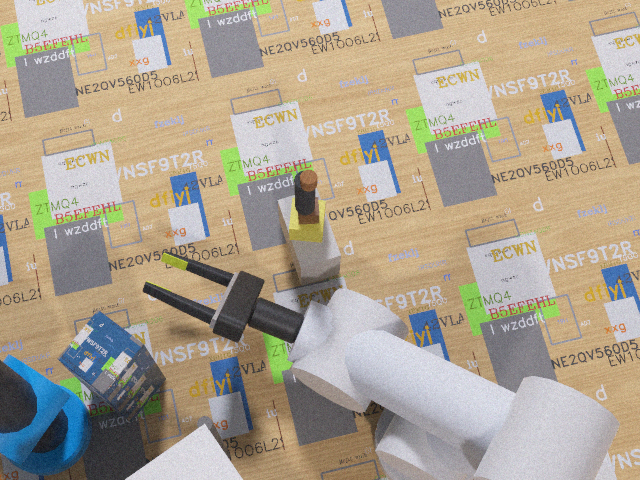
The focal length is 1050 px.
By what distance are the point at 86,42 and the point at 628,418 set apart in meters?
0.945

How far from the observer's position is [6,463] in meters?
1.370

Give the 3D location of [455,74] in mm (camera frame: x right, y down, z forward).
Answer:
(201, -246, 1561)

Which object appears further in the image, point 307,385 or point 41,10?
point 41,10

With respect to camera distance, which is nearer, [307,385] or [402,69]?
[307,385]

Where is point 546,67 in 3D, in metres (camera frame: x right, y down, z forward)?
(0.338, -0.257, 1.566)

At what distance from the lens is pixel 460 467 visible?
3.887 feet

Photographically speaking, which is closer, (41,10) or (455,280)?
(455,280)

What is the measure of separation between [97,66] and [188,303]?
0.455 m

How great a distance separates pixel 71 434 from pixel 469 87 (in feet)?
2.455

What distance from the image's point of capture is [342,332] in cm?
130.6

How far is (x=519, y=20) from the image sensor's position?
1592 millimetres

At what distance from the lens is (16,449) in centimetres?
119.0

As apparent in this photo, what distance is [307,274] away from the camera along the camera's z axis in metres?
1.411

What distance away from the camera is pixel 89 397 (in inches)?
55.08

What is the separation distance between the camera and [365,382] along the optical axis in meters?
1.264

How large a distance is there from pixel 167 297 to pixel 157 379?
0.422 feet
